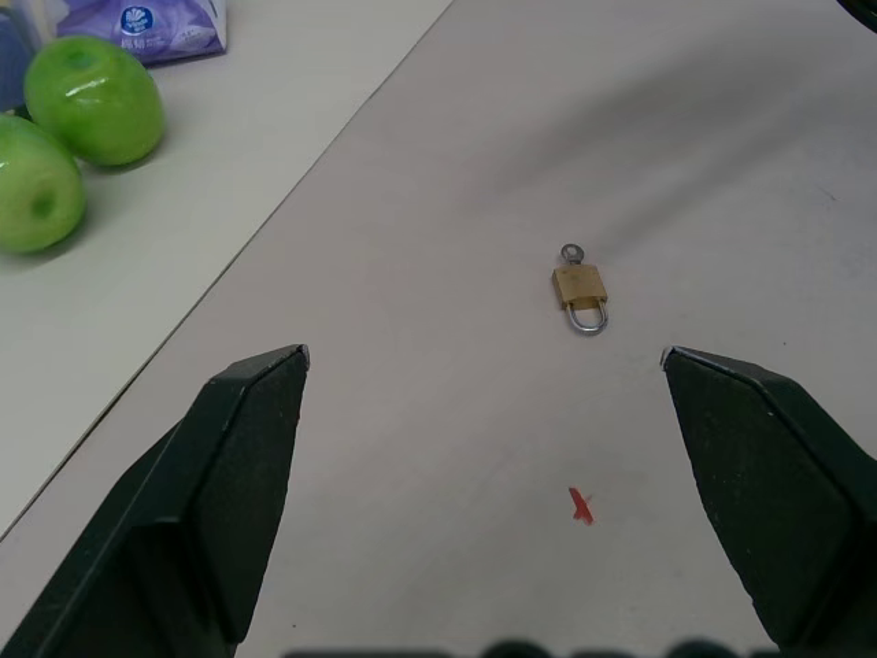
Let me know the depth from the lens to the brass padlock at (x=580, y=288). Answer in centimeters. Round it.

26 cm

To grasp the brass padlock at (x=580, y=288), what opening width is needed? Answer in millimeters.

24 mm

